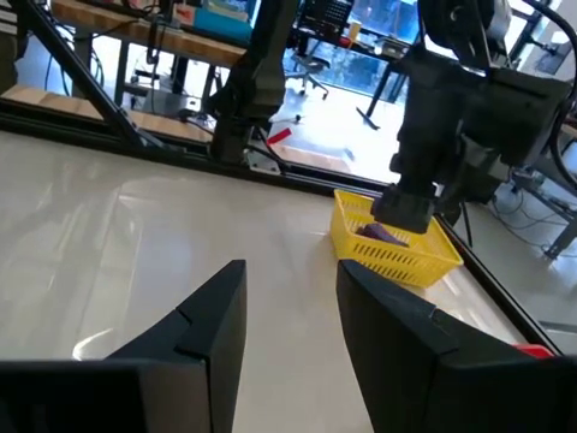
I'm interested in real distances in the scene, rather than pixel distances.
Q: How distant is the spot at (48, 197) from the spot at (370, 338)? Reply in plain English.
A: I'd say 43.6 centimetres.
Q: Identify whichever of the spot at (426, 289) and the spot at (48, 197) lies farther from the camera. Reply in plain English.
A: The spot at (426, 289).
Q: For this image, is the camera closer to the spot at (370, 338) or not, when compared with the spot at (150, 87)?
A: Yes
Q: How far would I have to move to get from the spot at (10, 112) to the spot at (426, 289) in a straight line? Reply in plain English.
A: Close to 61.3 centimetres.
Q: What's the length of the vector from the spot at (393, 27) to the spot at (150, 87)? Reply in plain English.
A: My estimate is 298.5 centimetres.
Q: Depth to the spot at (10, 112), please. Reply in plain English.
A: Around 51.9 centimetres.
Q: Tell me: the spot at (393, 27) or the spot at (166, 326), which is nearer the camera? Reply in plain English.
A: the spot at (166, 326)
